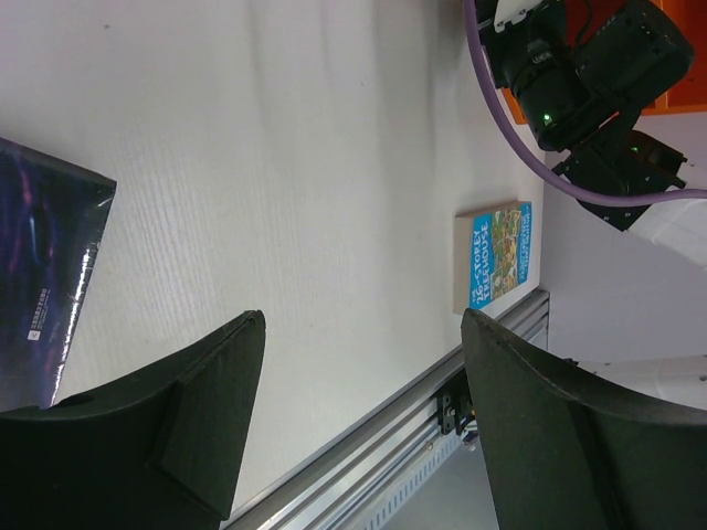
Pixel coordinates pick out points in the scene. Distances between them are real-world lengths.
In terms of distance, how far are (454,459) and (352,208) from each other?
44.2 centimetres

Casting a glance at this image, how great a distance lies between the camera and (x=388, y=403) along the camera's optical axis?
1.620ft

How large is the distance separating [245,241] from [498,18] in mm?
299

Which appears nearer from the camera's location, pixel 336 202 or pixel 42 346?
pixel 42 346

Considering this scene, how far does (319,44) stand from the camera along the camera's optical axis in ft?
1.138

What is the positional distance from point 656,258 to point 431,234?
0.461 metres

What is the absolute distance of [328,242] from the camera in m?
0.385

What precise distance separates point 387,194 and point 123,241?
255mm

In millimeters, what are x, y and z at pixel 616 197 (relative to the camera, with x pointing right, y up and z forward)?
(213, 57, 353)

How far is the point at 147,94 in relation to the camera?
0.838ft

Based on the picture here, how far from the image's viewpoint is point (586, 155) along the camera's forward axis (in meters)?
0.364

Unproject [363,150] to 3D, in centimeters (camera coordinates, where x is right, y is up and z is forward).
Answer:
(0.4, 10.7, 40.3)

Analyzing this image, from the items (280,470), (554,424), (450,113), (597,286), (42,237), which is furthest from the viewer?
(597,286)

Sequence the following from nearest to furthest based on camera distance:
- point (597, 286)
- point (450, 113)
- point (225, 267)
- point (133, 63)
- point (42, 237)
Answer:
point (42, 237) < point (133, 63) < point (225, 267) < point (450, 113) < point (597, 286)

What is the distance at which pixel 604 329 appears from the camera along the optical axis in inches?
31.70

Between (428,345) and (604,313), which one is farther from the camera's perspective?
(604,313)

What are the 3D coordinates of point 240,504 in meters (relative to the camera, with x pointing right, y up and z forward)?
(-0.098, -0.196, 0.352)

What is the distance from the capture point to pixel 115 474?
6.2cm

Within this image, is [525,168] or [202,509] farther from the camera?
[525,168]

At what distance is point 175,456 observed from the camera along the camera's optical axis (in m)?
0.080

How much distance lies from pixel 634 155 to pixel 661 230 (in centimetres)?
6.7

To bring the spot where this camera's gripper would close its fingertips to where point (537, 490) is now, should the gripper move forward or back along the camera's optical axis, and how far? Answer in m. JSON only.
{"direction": "back", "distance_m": 0.065}

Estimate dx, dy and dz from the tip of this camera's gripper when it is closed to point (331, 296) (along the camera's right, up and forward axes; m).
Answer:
(-0.026, -0.009, 0.250)

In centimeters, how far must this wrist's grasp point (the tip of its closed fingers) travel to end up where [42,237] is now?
16.0

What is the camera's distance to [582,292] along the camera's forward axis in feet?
2.665

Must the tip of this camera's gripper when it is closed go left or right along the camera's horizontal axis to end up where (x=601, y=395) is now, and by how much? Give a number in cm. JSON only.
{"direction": "right", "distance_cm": 4.2}

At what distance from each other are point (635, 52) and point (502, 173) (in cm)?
30.5
